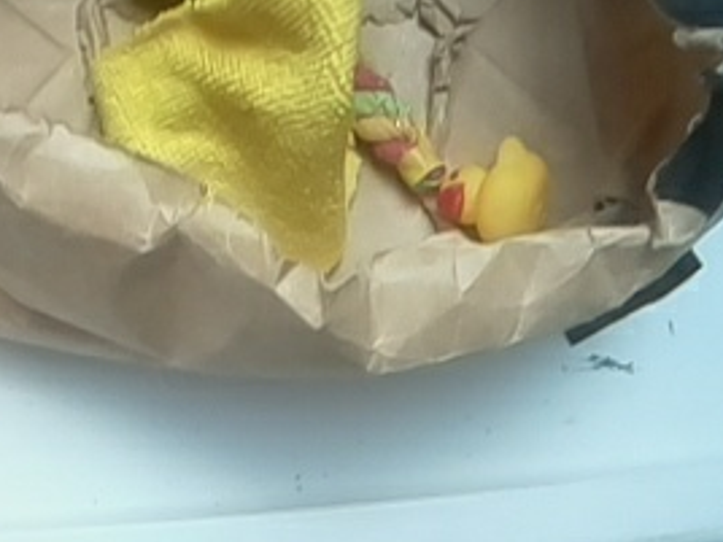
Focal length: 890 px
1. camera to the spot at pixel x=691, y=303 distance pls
12.3in.
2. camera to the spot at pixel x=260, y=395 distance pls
11.0in.
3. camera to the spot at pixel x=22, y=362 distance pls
10.5in.
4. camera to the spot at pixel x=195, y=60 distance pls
9.2in.
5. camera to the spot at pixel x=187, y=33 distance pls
9.2in.
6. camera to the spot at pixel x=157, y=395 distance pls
10.8in.
